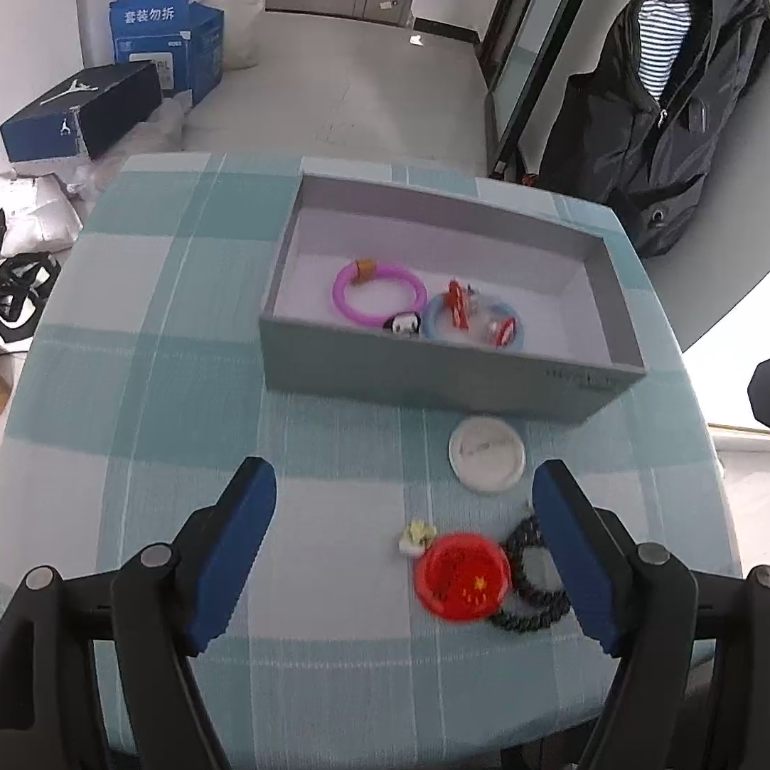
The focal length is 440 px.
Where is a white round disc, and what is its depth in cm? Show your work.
Location: (486, 455)
Opposite edges: (487, 416), (487, 495)
Span in pixels = 495 − 416 = 79 px
Actual span ≈ 4.1 cm
Distance = focal length × actual span ÷ span in pixels = 440 × 4.1 ÷ 79 = 22.8 cm
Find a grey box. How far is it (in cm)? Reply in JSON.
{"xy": [446, 379], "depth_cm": 19.8}
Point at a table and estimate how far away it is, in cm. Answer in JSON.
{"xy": [154, 372], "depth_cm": 20.1}
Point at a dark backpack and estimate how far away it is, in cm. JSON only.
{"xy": [673, 109], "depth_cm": 35.6}
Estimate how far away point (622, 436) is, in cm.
24.3
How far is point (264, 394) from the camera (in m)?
0.21
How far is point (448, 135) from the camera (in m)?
1.22
